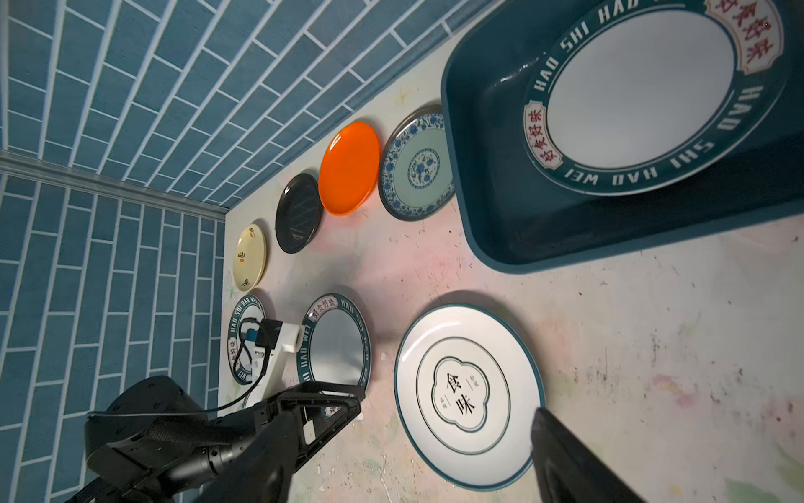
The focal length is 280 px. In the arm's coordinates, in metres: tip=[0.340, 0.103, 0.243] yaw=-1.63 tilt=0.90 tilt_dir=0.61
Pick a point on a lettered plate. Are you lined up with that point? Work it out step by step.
Lettered plate: pixel (467, 381)
Going straight down, the gripper lands at: (553, 355)
Offset right in the picture ≈ -0.094 m
Offset up in the picture ≈ -0.033 m
Picture right, in the arm's axes = (cos(yaw), sin(yaw)) = (cos(-1.63), sin(-1.63)) = (-0.059, -0.998)
Picture up, in the arm's axes = (-sin(yaw), cos(yaw)) = (0.998, -0.059)
Move = offset right × picture right + offset up × picture up = -0.094 × (-0.059, -0.998) + (-0.033) × (0.998, -0.059) = (-0.027, 0.096) m
New position = tip + move = (0.340, 0.103) + (-0.027, 0.096) = (0.313, 0.199) m
Distance to move = √((-0.027)² + 0.096²) = 0.100 m
Lined up (within 0.02 m)? 0.100 ≥ 0.02, so no
